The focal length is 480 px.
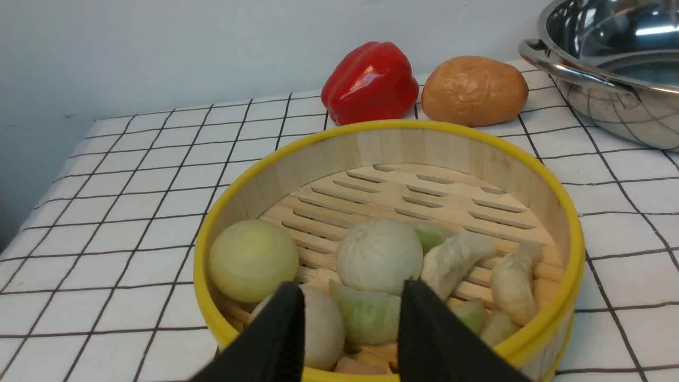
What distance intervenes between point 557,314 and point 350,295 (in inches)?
4.24

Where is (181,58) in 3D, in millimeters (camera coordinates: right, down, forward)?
(-185, -160, 556)

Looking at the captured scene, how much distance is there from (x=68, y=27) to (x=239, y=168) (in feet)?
0.874

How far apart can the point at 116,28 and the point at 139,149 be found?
0.460ft

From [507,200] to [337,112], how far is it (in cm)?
20.1

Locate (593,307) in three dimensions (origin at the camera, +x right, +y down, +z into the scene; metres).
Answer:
(0.157, 0.069, 0.300)

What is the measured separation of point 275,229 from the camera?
0.304m

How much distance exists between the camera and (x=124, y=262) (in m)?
0.381

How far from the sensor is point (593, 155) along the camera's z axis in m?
0.416

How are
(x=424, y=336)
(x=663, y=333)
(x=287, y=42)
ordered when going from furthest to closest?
1. (x=287, y=42)
2. (x=663, y=333)
3. (x=424, y=336)

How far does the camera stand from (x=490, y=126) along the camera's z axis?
1.539 ft

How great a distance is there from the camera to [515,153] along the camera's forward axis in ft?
1.086

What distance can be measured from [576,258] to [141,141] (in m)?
0.449

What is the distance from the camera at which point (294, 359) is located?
97mm

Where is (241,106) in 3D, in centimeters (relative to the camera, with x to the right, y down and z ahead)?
(-11.8, -10.7, 56.5)

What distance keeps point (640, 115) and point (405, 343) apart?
1.153ft

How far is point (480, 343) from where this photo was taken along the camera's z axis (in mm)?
86

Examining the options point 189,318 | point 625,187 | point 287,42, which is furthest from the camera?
point 287,42

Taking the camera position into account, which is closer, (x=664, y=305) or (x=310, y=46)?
(x=664, y=305)

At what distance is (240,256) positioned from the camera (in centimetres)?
28.3

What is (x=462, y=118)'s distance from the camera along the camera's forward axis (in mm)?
452

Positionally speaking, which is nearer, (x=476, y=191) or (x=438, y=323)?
(x=438, y=323)

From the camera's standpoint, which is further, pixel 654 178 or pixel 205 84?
pixel 205 84
